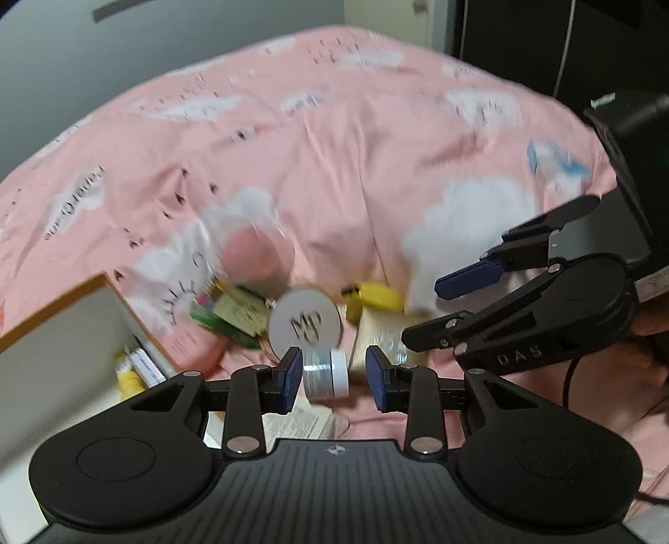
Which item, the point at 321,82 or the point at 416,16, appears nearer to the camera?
the point at 321,82

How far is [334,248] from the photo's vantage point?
0.944ft

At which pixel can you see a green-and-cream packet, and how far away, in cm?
[234,314], 26.8 cm

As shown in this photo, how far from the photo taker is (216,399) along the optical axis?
3.71 inches

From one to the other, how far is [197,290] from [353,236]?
0.551 ft

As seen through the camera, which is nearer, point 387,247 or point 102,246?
point 387,247

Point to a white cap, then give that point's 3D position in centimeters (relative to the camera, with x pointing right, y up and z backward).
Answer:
(340,374), at (0.3, -7.1, -22.8)

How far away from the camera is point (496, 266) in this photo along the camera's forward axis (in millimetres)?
193

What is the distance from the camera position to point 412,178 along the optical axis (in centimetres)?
26.4

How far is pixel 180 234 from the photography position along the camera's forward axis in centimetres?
32.4

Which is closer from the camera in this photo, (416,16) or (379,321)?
(379,321)

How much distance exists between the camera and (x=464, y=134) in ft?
1.013

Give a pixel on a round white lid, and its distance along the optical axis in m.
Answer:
(305, 324), 0.266 m

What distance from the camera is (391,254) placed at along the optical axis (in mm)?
267

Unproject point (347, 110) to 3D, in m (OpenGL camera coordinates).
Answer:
(0.015, 0.211, -0.352)

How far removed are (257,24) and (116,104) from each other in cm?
146.8

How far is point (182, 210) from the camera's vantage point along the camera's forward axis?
357 mm

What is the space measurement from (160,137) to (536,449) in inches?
24.63

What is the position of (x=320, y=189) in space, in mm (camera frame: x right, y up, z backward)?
(-15, 91, -310)
